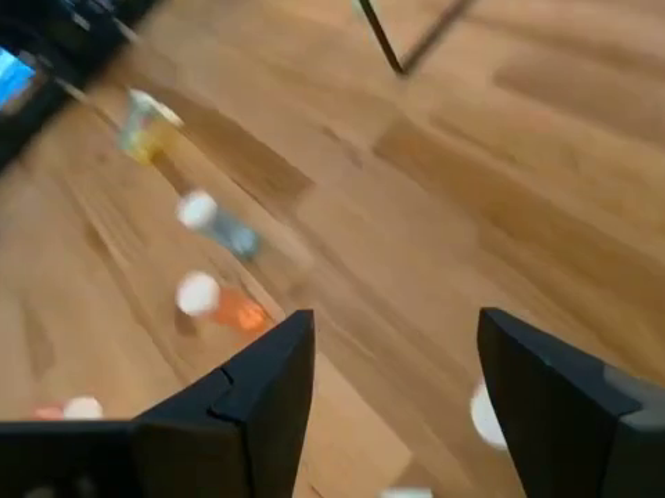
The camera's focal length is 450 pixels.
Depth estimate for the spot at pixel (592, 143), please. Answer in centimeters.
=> 27.6
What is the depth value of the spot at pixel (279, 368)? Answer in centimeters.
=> 7.5
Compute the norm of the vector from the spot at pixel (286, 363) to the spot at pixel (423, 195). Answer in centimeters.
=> 25.6
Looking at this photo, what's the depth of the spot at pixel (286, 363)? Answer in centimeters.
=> 7.8
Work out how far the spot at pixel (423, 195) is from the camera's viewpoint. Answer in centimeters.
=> 31.7
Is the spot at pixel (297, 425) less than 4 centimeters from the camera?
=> nope
